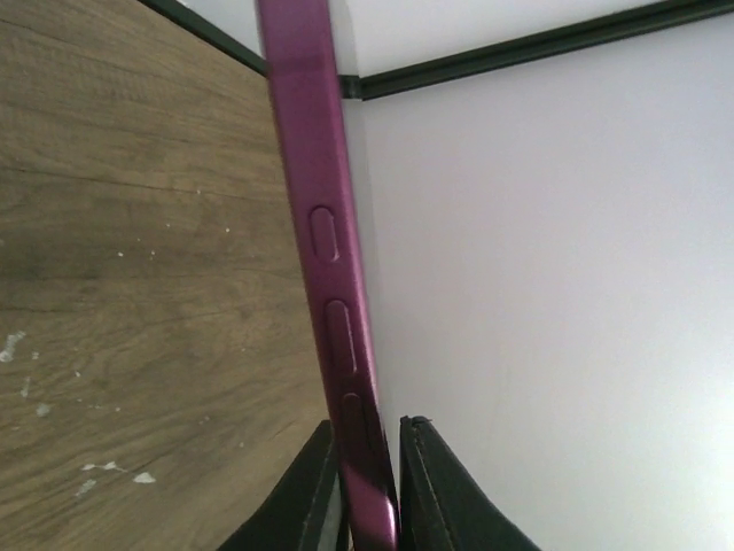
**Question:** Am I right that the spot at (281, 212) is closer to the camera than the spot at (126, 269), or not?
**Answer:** No.

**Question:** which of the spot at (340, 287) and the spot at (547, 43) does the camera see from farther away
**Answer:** spot at (547, 43)

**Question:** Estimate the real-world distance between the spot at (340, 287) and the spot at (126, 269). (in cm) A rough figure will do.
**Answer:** 36

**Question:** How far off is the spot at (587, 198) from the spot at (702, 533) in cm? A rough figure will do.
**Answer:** 51

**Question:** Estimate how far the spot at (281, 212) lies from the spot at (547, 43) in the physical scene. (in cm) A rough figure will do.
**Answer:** 46

